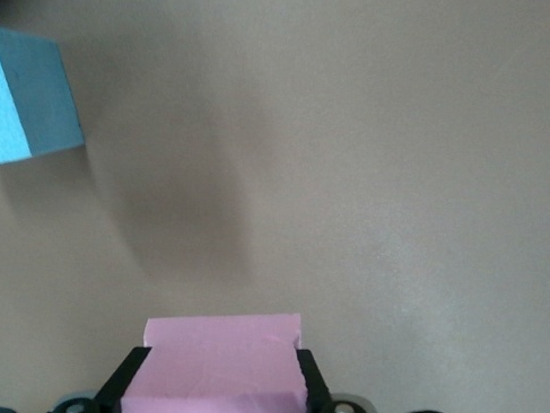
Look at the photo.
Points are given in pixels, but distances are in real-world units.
Measured point to point, the point at 181,27 and the point at 305,146 are 10 centimetres apart.
The range from the camera to the point at 305,146 is 26 centimetres.
From the point at 104,182 to the point at 547,361 it is 30 centimetres.
The point at 547,361 is at a depth of 29 centimetres.
Depth-wise, of the point at 181,27 and the point at 84,337, the nearer is the point at 181,27.
The straight-line distance between the point at 356,263 and the point at 84,337 is 19 centimetres.
